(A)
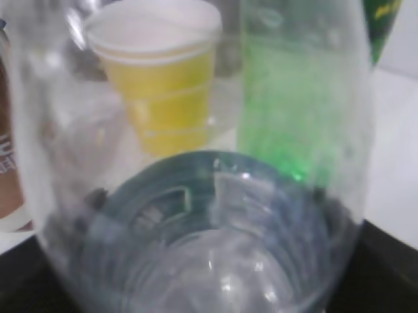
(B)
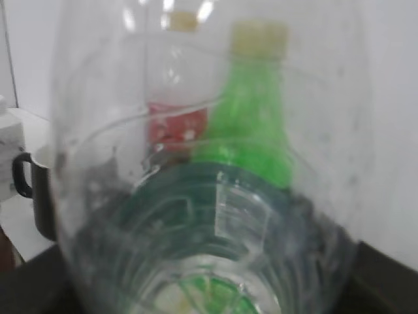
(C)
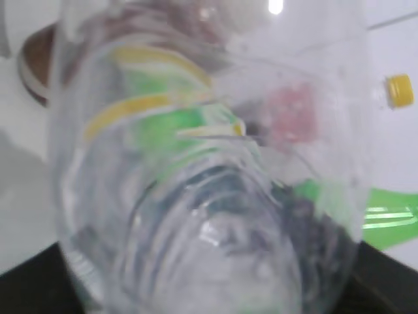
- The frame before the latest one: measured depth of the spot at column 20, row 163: 40.1 centimeters
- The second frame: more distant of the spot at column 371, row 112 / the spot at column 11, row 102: The spot at column 11, row 102
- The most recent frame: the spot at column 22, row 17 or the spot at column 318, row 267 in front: The spot at column 318, row 267
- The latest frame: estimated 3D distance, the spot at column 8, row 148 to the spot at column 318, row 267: 18.1 centimeters
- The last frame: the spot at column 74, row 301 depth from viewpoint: 7.0 centimeters
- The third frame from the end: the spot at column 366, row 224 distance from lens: 9.0 centimeters
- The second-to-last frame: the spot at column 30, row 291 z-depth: 6.2 centimeters
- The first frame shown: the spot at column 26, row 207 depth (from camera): 15.7 centimeters
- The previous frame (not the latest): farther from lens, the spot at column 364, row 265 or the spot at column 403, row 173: The spot at column 403, row 173
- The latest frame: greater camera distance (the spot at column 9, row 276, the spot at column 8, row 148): The spot at column 8, row 148
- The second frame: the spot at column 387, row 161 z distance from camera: 29.3 centimeters
